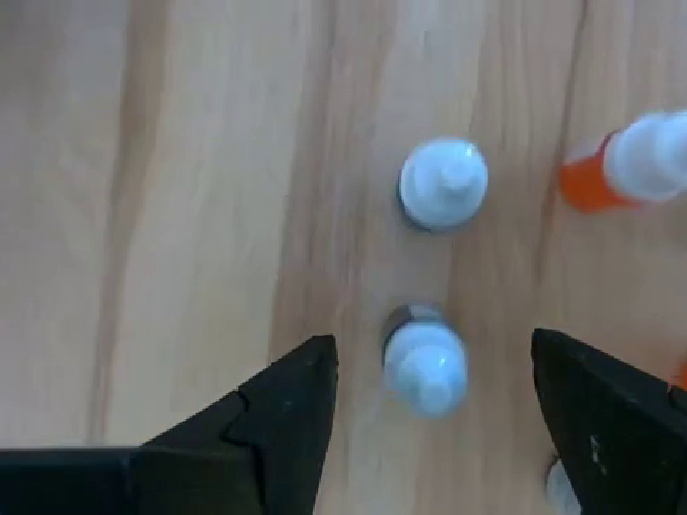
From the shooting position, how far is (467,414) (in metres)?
0.121

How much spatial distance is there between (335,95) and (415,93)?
21 millimetres

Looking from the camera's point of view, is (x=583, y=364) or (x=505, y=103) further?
(x=505, y=103)

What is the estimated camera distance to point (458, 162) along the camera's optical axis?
8.0cm

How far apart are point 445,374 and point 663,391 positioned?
3.5 centimetres

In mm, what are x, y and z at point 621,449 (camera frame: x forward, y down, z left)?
(69, 30, -44)

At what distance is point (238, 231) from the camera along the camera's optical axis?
0.406ft

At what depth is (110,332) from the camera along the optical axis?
127 millimetres

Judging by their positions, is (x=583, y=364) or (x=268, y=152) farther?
(x=268, y=152)

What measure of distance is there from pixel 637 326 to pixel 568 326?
0.062ft

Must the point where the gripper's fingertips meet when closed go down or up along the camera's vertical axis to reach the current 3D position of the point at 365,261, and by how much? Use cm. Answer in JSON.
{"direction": "up", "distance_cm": 1.9}

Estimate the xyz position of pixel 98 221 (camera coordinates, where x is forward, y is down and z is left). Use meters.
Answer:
(0.126, -0.009, 0.063)

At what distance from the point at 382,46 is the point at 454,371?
0.276 feet

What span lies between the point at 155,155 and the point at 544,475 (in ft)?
0.440

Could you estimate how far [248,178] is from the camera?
0.123 m

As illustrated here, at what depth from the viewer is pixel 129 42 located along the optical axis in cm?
12.4

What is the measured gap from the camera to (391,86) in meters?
0.120

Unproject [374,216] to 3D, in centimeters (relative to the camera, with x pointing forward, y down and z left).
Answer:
(12.1, -1.1, -0.8)

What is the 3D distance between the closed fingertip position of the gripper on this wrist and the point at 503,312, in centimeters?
2.5

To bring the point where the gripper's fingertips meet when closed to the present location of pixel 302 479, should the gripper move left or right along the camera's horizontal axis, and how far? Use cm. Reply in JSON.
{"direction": "left", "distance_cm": 2.8}

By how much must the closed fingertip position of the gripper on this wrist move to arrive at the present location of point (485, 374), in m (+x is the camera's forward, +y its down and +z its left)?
(0.013, 0.011, -0.017)

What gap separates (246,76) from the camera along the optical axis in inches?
4.81

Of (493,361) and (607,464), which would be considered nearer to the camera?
(607,464)

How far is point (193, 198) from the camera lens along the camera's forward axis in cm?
12.4

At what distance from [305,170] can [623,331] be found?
95 millimetres
